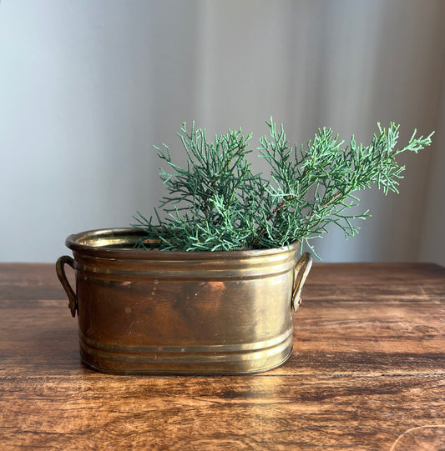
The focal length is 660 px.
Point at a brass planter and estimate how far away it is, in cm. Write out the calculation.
Location: (181, 306)
Edge pixels: (68, 296), (291, 313)
Size in pixels = √((291 − 68)² + (313 − 296)²) = 224 px
Real size ≈ 17.5 cm
Depth = focal length × real size ÷ size in pixels = 660 × 17.5 ÷ 224 = 51.6 cm
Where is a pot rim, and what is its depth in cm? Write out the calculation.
Location: (154, 254)
Edge pixels: (65, 241), (295, 249)
Size in pixels = √((295 − 65)² + (249 − 241)²) = 230 px
Real size ≈ 17.7 cm
Depth = focal length × real size ÷ size in pixels = 660 × 17.7 ÷ 230 = 50.8 cm
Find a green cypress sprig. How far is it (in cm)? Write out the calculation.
Location: (273, 200)
Edge pixels: (135, 215), (428, 145)
Size in pixels = √((428 − 135)² + (215 − 145)²) = 301 px
Real size ≈ 24.3 cm
Depth = focal length × real size ÷ size in pixels = 660 × 24.3 ÷ 301 = 53.3 cm
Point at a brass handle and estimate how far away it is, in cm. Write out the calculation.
Location: (66, 283)
Edge pixels: (62, 257), (74, 317)
Size in pixels = √((74 − 62)² + (317 − 257)²) = 61 px
Real size ≈ 5.1 cm
Depth = focal length × real size ÷ size in pixels = 660 × 5.1 ÷ 61 = 55.2 cm
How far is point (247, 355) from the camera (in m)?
0.523
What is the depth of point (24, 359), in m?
0.552
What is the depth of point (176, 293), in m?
0.508
